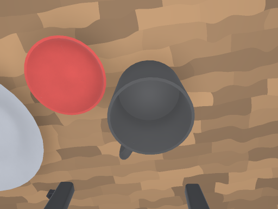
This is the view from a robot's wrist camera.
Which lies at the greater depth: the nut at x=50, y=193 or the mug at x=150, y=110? The nut, it's more distant.
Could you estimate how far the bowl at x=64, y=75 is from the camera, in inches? Depth: 10.4in.
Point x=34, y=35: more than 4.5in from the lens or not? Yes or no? yes
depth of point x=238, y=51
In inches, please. Looks like 9.8in.
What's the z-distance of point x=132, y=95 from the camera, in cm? Looks like 27.3cm.
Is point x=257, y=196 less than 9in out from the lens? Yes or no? no
